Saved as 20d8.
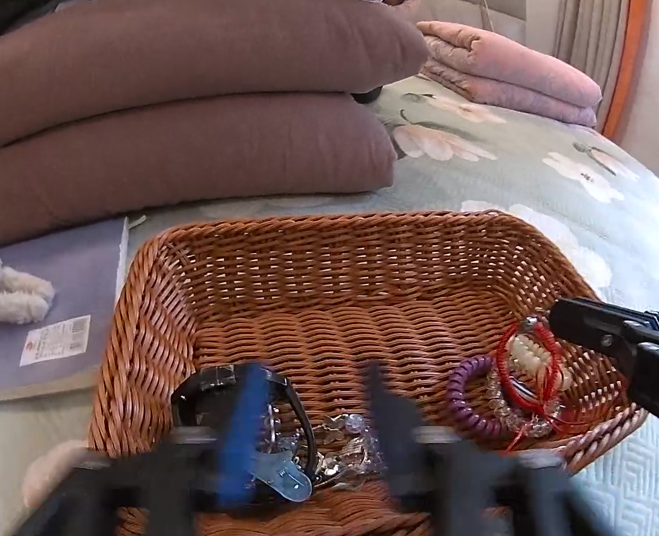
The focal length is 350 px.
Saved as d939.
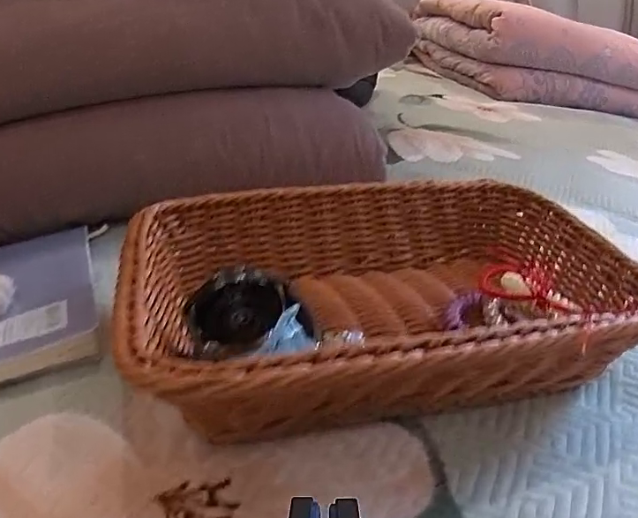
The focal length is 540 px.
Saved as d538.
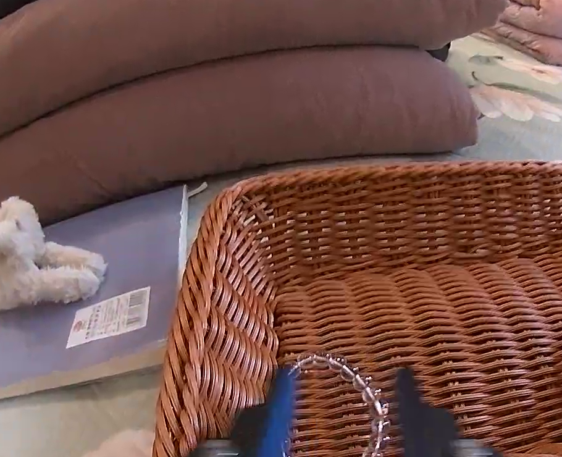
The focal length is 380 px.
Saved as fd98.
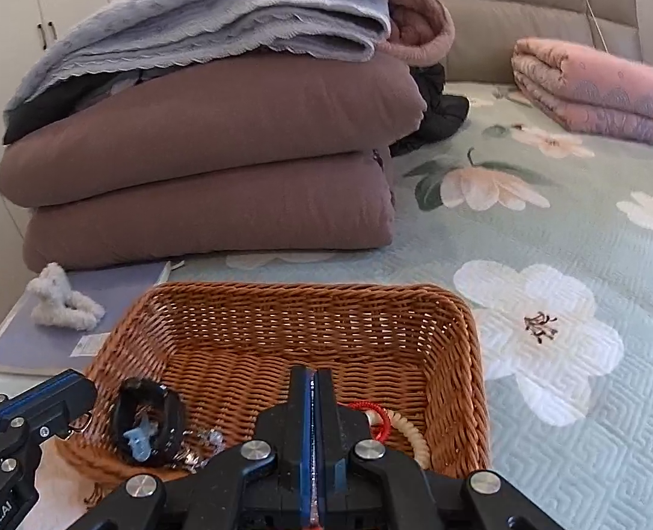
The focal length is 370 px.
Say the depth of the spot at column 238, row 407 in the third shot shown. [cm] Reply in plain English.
That's 13.6 centimeters.

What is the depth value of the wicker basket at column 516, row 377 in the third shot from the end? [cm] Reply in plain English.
Its depth is about 25.2 centimeters.

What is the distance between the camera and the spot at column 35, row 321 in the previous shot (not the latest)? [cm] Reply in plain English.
Roughly 22.7 centimeters.

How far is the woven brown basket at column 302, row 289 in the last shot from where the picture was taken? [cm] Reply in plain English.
Maybe 29.4 centimeters.

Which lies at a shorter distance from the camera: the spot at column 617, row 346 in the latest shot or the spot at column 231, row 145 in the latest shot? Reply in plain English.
The spot at column 617, row 346 in the latest shot, I think.

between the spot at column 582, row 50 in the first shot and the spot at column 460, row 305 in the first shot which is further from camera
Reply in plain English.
Probably the spot at column 582, row 50 in the first shot.

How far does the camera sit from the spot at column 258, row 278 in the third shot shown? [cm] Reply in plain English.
Roughly 21.1 centimeters.

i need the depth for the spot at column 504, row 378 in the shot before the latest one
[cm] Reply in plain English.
That's 14.2 centimeters.

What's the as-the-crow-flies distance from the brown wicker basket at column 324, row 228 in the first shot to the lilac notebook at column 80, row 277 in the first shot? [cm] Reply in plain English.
About 20.0 centimeters.

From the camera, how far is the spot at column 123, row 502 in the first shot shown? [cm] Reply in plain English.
Roughly 6.3 centimeters.

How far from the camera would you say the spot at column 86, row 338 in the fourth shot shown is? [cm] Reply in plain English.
Its depth is about 34.8 centimeters.

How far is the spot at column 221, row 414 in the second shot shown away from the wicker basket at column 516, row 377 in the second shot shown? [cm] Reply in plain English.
Just about 14.3 centimeters.

